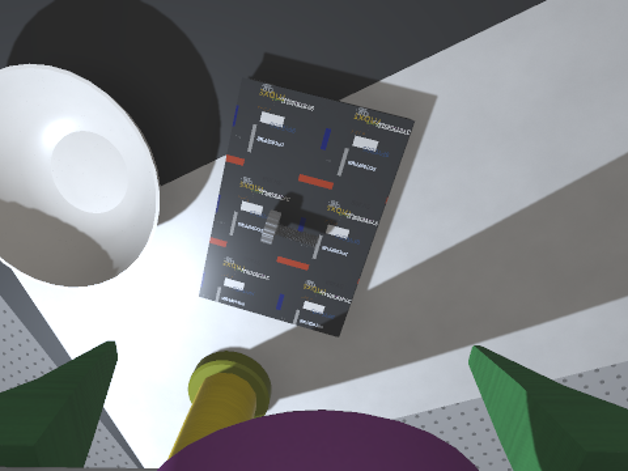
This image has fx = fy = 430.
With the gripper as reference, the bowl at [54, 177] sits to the left.
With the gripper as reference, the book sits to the right.
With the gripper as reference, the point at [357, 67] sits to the right.
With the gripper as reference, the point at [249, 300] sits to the left.
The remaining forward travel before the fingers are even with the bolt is 223 millimetres.
